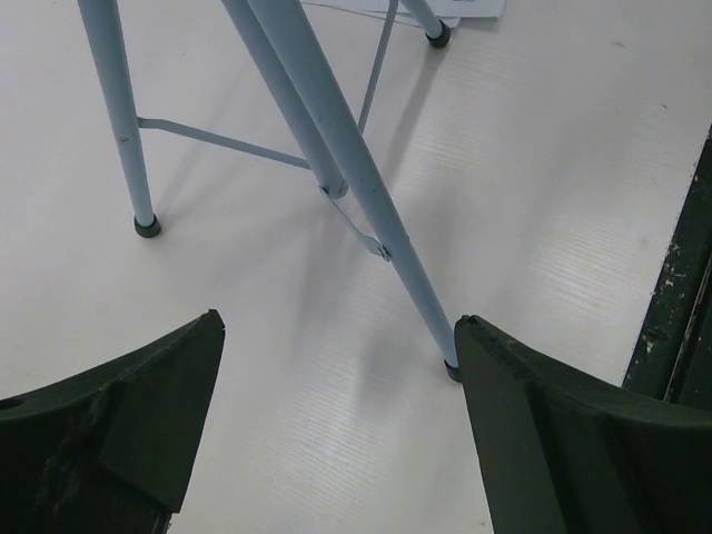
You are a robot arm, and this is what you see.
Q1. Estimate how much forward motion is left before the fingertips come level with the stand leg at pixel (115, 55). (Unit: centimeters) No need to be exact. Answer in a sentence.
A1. Along where the gripper points, the separation between its tips and the stand leg at pixel (115, 55) is 11 centimeters.

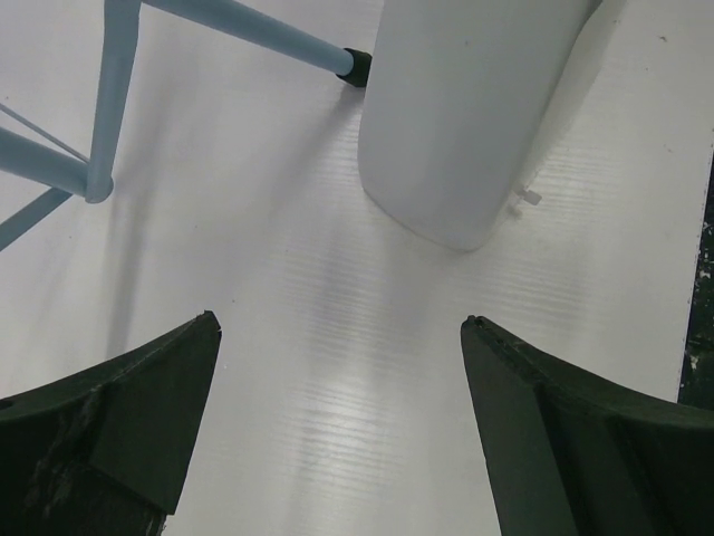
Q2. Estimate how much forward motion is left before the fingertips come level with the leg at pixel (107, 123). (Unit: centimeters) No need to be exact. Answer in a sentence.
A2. Along where the gripper points, the separation between its tips and the leg at pixel (107, 123) is 10 centimeters.

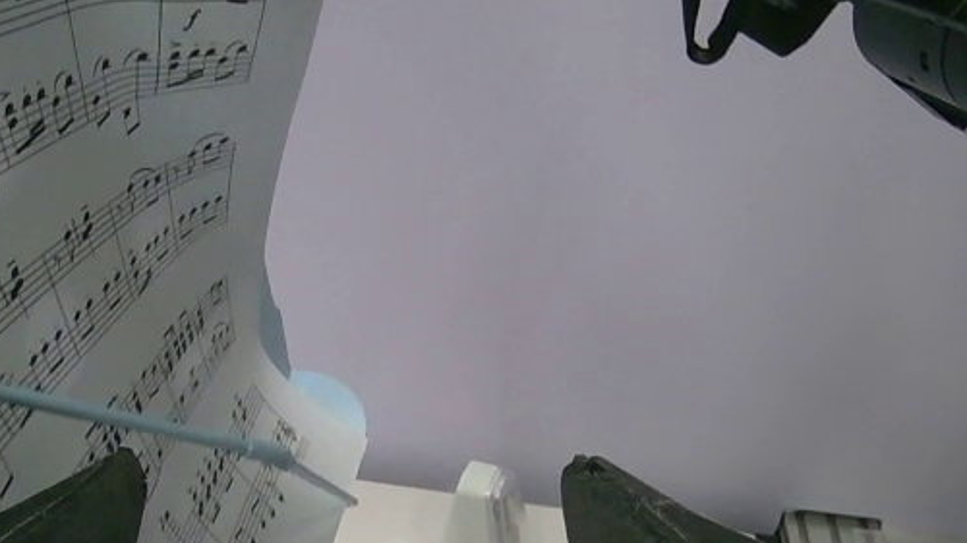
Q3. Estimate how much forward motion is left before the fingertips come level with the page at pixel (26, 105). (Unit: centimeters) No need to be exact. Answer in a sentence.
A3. Along where the gripper points, the separation between its tips and the page at pixel (26, 105) is 4 centimeters.

